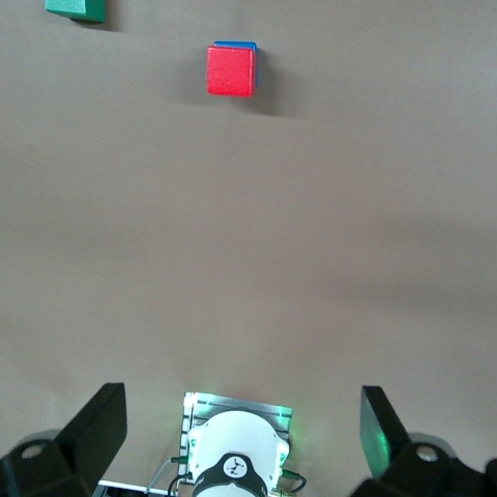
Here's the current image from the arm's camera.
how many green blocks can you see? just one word one
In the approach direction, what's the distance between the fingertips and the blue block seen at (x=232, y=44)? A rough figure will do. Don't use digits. thirty-five centimetres
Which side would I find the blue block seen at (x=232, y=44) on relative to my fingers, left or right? left
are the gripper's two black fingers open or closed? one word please open
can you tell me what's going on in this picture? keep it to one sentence a gripper's camera looks down at a plain greyish-beige surface with a few colored blocks near the top and a white robot part at the bottom.
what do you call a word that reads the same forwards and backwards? a palindrome
